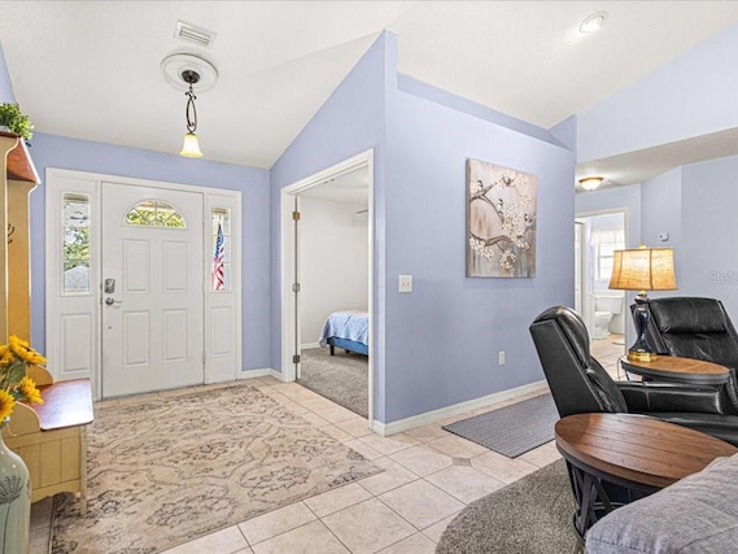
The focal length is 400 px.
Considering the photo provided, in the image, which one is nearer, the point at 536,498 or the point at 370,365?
the point at 536,498

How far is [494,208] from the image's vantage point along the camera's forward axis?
367 cm

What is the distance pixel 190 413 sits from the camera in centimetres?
336

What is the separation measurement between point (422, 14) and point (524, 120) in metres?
2.10

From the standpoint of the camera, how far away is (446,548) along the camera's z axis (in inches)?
67.9

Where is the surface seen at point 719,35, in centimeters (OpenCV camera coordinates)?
(301, -207, 354)

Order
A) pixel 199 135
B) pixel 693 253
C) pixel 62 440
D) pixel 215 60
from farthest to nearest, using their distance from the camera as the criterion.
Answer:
pixel 693 253 > pixel 199 135 > pixel 215 60 > pixel 62 440

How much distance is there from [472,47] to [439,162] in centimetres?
103

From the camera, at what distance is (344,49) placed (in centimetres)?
307

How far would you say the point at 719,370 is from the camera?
8.27 ft

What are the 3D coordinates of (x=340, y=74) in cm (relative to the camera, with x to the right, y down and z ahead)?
(-24, -167, 333)

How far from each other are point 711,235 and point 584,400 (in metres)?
3.98

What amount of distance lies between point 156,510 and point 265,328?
2.68 m

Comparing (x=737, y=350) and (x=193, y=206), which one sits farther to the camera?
(x=193, y=206)

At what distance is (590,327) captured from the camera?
7.04 m

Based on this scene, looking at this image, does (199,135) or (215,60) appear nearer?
(215,60)

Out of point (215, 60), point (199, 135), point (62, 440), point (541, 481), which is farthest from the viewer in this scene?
point (199, 135)

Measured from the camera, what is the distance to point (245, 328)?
4475 mm

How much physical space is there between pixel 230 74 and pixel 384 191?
1.52 meters

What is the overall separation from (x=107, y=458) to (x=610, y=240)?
28.7 feet

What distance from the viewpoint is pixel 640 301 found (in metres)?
2.89

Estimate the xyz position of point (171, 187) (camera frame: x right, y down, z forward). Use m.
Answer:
(-1.98, -0.90, 4.00)

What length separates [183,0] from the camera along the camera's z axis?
2.44 metres
